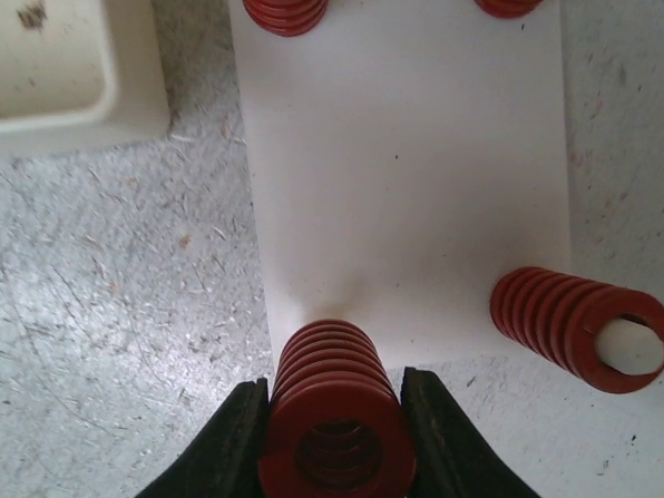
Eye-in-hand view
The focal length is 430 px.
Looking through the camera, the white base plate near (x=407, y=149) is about 17.2 cm away.
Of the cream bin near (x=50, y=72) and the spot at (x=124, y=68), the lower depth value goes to the spot at (x=124, y=68).
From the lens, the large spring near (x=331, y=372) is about 9.2 cm away.
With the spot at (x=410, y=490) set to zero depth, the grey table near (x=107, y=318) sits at 8.3 cm.
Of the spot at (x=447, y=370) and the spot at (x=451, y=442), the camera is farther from the spot at (x=447, y=370).
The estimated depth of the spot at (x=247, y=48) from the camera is 16.2 cm.
